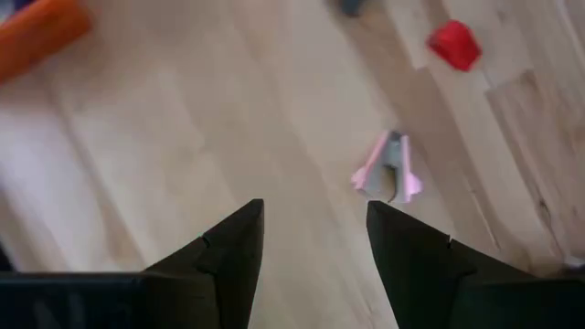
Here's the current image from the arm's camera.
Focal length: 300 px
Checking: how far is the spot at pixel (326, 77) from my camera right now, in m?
0.239 metres
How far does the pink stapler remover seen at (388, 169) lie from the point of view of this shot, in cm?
24.4 centimetres
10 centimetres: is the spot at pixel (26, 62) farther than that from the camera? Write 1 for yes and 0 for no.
1
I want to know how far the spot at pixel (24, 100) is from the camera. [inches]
9.0 inches
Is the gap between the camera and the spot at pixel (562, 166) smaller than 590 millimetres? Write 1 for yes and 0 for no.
1
